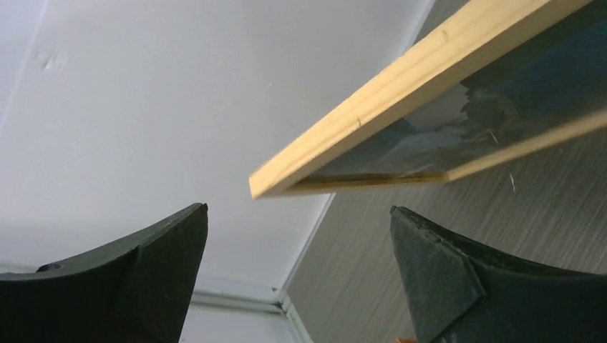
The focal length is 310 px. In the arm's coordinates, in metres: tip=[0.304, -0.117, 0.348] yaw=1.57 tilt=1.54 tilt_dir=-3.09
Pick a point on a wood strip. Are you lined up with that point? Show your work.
Wood strip: at (492, 25)
Going straight down, the gripper lands at: (588, 306)
Error right in the picture ≈ 0.100 m, ignoring height (the point only appears left of the landing spot because of the viewpoint)
Error up in the picture ≈ 0.044 m
Picture right, in the arm's axes = (cos(yaw), sin(yaw)) = (cos(1.57), sin(1.57)) = (0.001, 1.000)
Picture up, in the arm's axes = (-sin(yaw), cos(yaw)) = (-1.000, 0.001)
Move = error right * picture right + error up * picture up = 0.100 * (0.001, 1.000) + 0.044 * (-1.000, 0.001) = (-0.044, 0.100) m
Goal = tip + move = (0.304, -0.117) + (-0.044, 0.100) = (0.260, -0.017) m
Distance to move = sqrt((-0.044)^2 + 0.100^2) = 0.109 m
Lined up (within 0.02 m)? 0.109 >= 0.02, so no
